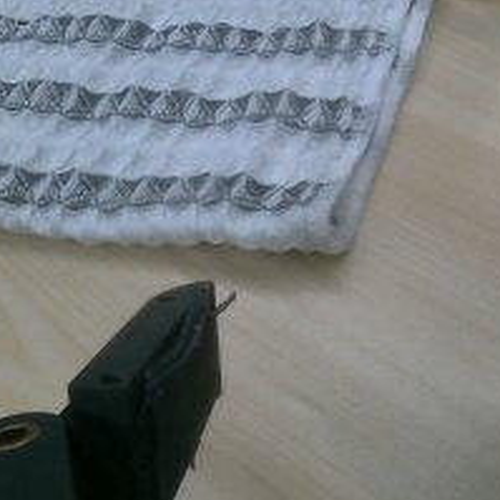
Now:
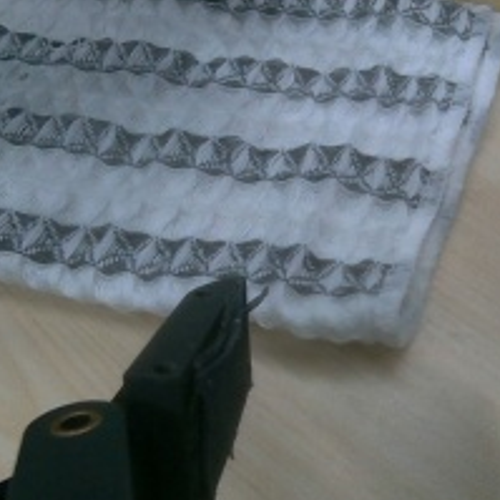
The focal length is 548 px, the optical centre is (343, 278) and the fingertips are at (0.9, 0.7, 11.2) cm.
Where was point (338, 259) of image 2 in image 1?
[278, 184]
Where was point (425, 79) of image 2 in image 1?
[358, 31]
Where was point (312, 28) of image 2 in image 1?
out of view
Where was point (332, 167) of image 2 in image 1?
[273, 109]
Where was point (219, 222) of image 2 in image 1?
[173, 162]
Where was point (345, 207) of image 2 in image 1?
[285, 142]
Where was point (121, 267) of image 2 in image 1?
[86, 203]
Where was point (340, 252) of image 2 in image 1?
[280, 179]
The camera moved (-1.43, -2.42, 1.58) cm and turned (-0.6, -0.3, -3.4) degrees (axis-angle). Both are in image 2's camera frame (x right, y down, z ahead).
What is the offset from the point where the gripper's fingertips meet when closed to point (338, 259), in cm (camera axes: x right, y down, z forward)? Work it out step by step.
Match in image 1: (278, 184)
Lens distortion: small
Corrected for the turn = (278, 184) rotated by (0.6, 0.3, 3.4) degrees = (287, 175)
Disparity in y = 175 − 259 = -84 px
Pixels from centre = 175 − 278 = -103 px
Depth = (focal length × move down − pixels from centre × move ahead) ÷ disparity = (548 × (-2.42) − (-103) × 1.58) ÷ (-84) = (-1326.16 − (-162.74)) ÷ (-84) = -1163.42 ÷ (-84) = 13.9 cm
Right of the camera = (x − centre x) × depth ÷ focal length = (338 − 343) × 13.9 ÷ 548 = -0.1 cm
Down from the camera = (y − centre y) × depth ÷ focal length = (259 − 278) × 13.9 ÷ 548 = -0.5 cm
Offset = (right, down, depth) − fingertips = (-0.1, -0.5, 13.9) − (0.9, 0.7, 11.2) = (-1.0, -1.2, 2.7) cm
Between the fingers? no
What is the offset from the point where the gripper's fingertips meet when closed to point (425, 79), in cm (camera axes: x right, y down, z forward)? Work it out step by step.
Match in image 1: (358, 31)
Lens distortion: small
Corrected for the turn = (358, 31) rotated by (0.6, 0.3, 3.4) degrees = (376, 25)
Disparity in y = 25 − 79 = -54 px
Pixels from centre = 25 − 278 = -253 px
Depth = (focal length × move down − pixels from centre × move ahead) ÷ disparity = (548 × (-2.42) − (-253) × 1.58) ÷ (-54) = (-1326.16 − (-399.74)) ÷ (-54) = -926.42 ÷ (-54) = 17.2 cm
Right of the camera = (x − centre x) × depth ÷ focal length = (425 − 343) × 17.2 ÷ 548 = 2.6 cm
Down from the camera = (y − centre y) × depth ÷ focal length = (79 − 278) × 17.2 ÷ 548 = -6.2 cm
Offset = (right, down, depth) − fingertips = (2.6, -6.2, 17.2) − (0.9, 0.7, 11.2) = (1.7, -6.9, 6.0) cm
Between the fingers? no
